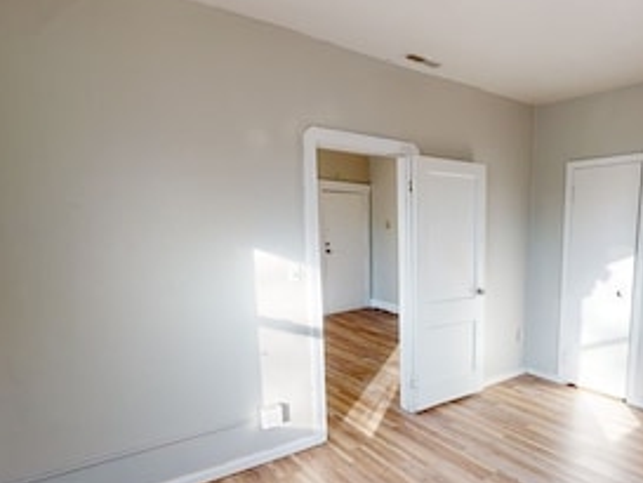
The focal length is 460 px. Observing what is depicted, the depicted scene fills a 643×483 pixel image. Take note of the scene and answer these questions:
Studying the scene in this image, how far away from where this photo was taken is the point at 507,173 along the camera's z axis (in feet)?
11.9

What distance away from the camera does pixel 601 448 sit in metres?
2.34

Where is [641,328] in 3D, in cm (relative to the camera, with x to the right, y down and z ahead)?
(237, 63, 283)

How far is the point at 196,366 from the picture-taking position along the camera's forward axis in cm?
251

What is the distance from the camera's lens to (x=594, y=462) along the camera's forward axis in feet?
7.22

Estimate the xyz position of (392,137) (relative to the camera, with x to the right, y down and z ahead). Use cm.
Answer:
(54, -66, 308)

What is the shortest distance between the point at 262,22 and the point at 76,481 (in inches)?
94.4

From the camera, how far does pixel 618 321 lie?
118 inches

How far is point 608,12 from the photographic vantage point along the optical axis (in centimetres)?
208

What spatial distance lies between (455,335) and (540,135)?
1858 millimetres

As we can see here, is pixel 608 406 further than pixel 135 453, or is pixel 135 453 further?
pixel 608 406

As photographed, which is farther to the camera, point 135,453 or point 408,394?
point 408,394

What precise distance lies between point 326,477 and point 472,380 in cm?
154

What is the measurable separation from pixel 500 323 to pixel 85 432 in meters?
2.93

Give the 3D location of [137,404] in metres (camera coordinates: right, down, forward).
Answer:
(-0.82, 0.81, 2.39)

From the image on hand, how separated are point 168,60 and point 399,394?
8.79 feet

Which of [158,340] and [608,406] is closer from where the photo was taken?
[158,340]

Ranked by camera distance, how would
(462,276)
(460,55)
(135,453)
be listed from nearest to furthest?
(135,453) < (460,55) < (462,276)

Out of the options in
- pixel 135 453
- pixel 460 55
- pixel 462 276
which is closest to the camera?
pixel 135 453

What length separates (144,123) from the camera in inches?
94.5

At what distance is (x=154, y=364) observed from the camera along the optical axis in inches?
95.3

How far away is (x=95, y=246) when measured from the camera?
7.57 feet

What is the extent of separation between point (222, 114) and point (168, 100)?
244mm
